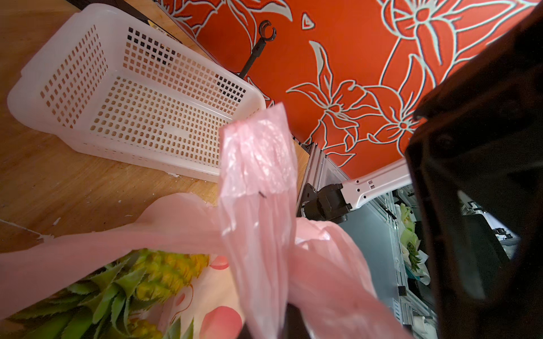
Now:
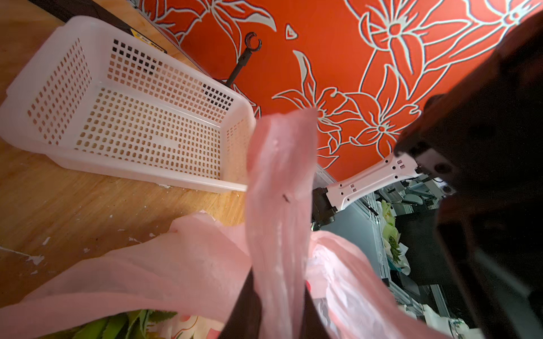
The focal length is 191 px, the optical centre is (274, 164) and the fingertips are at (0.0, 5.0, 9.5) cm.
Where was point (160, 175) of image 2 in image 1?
[169, 163]
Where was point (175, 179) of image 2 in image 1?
[184, 167]
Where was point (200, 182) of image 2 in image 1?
[209, 171]
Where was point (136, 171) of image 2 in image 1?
[146, 157]
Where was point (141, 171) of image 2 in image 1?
[151, 158]
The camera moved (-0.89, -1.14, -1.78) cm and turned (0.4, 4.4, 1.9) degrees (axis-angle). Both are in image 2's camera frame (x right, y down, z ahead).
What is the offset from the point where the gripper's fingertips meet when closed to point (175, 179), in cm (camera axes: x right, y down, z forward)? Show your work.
Same point in image 1: (184, 167)
Lens distortion: small
Without the rotation = (184, 167) rotated by (-0.4, -4.4, -1.9) degrees = (166, 172)
Shift in x = 166 - 175 = -9 px, too small to triangulate
Depth ≈ 29.4 cm
Right of the camera = (x - centre x) * depth / focal length = (175 - 274) * 29.4 / 191 = -15.2 cm
Down from the camera = (y - centre y) * depth / focal length = (179 - 164) * 29.4 / 191 = 2.3 cm
From the fingertips = (right, down, depth) - fingertips = (-15.2, 2.3, 29.4) - (0.0, 5.0, 9.5) = (-15.2, -2.7, 19.9) cm
Would the fingertips close on that exact spot? no
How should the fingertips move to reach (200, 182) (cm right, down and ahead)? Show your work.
Same point in image 1: (209, 171)
Lens distortion: small
Without the rotation = (209, 171) rotated by (-0.4, -4.4, -1.9) degrees = (192, 175)
Shift in x = 192 - 200 = -8 px, too small to triangulate
Depth ≈ 31.7 cm
Right of the camera ≈ -12.3 cm
Down from the camera ≈ 2.8 cm
From the fingertips = (right, down, depth) - fingertips = (-12.3, 2.8, 31.7) - (0.0, 5.0, 9.5) = (-12.3, -2.2, 22.2) cm
Would the fingertips close on that exact spot? no
